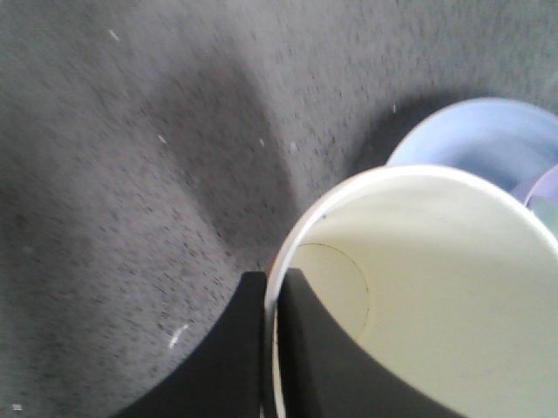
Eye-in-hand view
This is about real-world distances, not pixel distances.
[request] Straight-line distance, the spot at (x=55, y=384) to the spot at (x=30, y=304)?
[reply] 50 millimetres
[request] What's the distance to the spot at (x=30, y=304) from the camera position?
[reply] 267 millimetres
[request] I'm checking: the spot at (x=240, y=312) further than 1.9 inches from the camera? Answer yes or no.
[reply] yes
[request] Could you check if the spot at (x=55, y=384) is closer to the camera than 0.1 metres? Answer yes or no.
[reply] no
